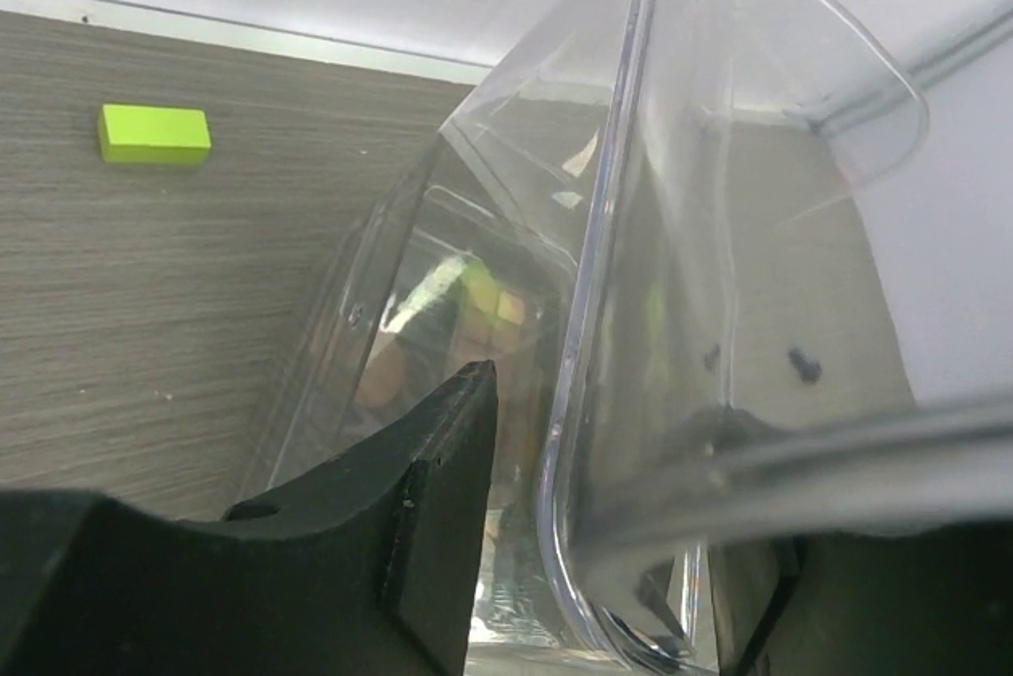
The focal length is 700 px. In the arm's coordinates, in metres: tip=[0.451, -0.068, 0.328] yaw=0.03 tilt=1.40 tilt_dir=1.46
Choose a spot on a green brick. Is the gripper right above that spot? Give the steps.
Green brick: pixel (147, 134)
Where the gripper would land: (235, 542)
Gap right in the image ≈ -0.099 m
Gap up in the image ≈ 0.202 m
Image right, in the arm's axes = (cos(yaw), sin(yaw)) = (cos(0.03), sin(0.03)) = (1.000, 0.030)
Image up, in the arm's axes = (-sin(yaw), cos(yaw)) = (-0.030, 1.000)
Move = gap right × image right + gap up × image up = -0.099 × (1.000, 0.030) + 0.202 × (-0.030, 1.000) = (-0.105, 0.199) m
Target = tip + move = (0.451, -0.068) + (-0.105, 0.199) = (0.346, 0.131) m
Distance to move = √((-0.105)² + 0.199²) = 0.225 m
Lined up (within 0.02 m)? 0.225 ≥ 0.02, so no
